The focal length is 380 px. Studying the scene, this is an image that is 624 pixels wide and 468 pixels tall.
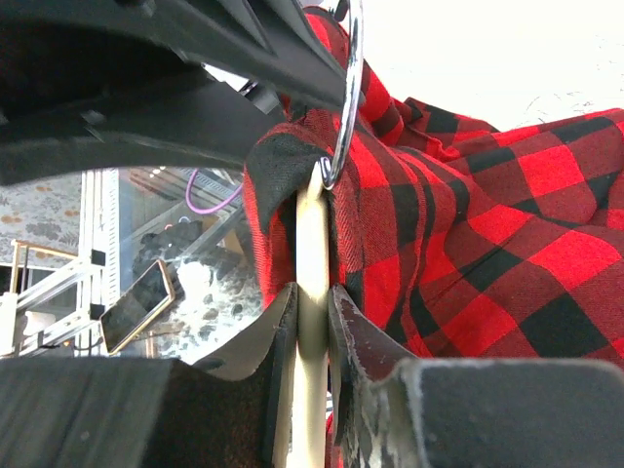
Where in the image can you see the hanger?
(312, 253)

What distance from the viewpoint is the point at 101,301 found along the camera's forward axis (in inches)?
26.76

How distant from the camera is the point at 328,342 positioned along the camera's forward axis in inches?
5.06

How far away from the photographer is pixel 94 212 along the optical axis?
778 mm

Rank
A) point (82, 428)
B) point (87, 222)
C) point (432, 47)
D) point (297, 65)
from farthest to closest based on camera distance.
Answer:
1. point (87, 222)
2. point (432, 47)
3. point (297, 65)
4. point (82, 428)

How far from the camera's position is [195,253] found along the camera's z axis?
23.61 inches

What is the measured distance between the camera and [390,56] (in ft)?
1.69

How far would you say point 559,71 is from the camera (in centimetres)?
40.1

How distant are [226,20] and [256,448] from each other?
0.12 m

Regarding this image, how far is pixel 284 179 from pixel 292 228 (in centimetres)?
2.2

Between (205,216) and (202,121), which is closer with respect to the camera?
(202,121)

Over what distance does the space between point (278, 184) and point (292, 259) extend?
0.03 metres

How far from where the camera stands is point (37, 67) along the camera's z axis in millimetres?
119

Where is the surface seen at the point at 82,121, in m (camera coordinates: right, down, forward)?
(-0.084, -0.042, 0.136)

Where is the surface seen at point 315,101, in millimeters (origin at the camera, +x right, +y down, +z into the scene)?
(0, -48, 134)

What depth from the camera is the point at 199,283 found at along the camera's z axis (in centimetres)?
57.5

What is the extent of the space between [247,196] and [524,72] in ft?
1.35

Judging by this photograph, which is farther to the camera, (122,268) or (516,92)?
(122,268)
